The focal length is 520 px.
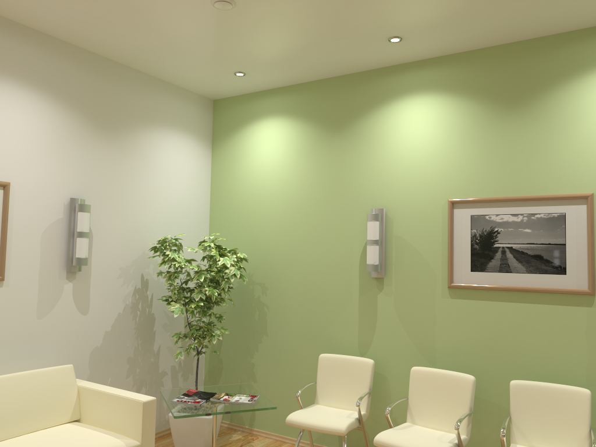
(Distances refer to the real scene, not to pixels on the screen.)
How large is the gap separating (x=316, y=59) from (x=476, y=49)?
4.18ft

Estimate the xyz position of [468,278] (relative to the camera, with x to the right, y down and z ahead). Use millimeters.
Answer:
(1308, 421, 3952)

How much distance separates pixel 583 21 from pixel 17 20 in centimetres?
399

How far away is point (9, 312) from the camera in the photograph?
367 centimetres

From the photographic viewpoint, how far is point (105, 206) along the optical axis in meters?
4.35

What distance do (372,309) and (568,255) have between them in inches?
61.5

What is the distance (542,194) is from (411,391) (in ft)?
5.73

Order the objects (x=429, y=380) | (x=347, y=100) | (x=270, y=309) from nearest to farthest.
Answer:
(x=429, y=380)
(x=347, y=100)
(x=270, y=309)

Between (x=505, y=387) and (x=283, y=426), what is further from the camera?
(x=283, y=426)

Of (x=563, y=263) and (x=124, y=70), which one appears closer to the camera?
(x=563, y=263)

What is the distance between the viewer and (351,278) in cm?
449

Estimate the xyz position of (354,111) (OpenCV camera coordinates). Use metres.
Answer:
(0.50, -1.00, 4.59)

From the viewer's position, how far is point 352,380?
13.8 feet

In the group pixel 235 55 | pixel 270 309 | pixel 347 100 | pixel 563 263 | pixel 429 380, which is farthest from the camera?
pixel 270 309

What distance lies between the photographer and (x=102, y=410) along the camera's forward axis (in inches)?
140

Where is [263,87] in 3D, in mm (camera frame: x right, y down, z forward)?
(-339, -1336, 5053)

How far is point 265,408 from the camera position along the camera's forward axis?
369 centimetres

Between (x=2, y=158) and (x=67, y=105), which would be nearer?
(x=2, y=158)

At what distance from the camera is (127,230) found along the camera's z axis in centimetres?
454

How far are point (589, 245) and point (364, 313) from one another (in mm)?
1781

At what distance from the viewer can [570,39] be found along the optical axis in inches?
145

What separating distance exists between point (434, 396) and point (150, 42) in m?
3.47

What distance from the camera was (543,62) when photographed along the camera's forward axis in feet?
12.4
